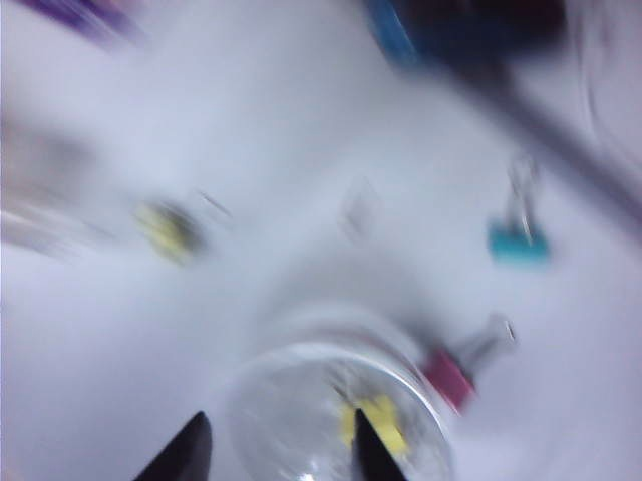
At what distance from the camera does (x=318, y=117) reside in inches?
9.50

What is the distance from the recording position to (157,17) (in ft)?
0.810

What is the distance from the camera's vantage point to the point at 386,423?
0.758 ft

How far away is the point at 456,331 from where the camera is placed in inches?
9.16

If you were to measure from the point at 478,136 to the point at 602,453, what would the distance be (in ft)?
0.561

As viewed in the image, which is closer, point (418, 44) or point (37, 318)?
point (418, 44)

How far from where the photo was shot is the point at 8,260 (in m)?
0.243

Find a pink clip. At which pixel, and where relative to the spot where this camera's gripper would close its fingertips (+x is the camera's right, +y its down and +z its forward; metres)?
(451, 376), offset (0.071, 0.031, 0.132)

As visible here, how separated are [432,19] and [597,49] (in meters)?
0.097

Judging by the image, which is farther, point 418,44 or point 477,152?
point 477,152

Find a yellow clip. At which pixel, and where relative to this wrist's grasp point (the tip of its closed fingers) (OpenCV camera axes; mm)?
(171, 229), offset (-72, -42, 143)

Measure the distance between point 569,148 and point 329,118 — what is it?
0.404ft

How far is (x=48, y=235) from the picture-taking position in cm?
24.2

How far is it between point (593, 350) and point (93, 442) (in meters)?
0.260

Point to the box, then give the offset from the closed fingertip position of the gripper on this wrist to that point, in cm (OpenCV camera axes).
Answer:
[301,402], offset (-0.4, 4.6, 13.7)

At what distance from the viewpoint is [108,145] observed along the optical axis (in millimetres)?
243

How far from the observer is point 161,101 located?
244 mm

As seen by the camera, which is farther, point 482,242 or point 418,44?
point 482,242

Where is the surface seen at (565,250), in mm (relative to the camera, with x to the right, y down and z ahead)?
(121, 6, 232)

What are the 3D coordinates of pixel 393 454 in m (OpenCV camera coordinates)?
(0.034, 0.109, 0.232)
